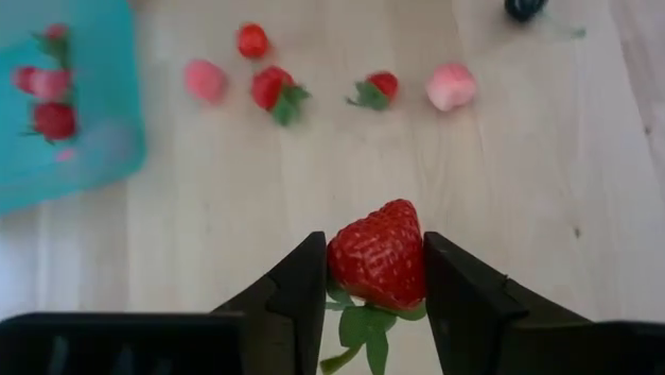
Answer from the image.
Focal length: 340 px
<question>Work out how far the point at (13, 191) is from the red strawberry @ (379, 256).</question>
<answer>Approximately 31.3 centimeters.</answer>
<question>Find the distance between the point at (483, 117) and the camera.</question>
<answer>Approximately 23.1 centimeters.</answer>
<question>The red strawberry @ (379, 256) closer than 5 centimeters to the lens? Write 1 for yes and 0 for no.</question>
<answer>0</answer>
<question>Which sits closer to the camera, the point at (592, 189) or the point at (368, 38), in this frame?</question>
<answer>The point at (592, 189).</answer>
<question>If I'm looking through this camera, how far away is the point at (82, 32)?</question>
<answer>Approximately 25.0 centimeters.</answer>
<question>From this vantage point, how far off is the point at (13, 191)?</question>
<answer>Approximately 26.5 centimeters.</answer>
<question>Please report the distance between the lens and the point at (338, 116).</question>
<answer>Approximately 25.3 centimeters.</answer>
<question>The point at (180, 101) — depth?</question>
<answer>Approximately 28.7 centimeters.</answer>
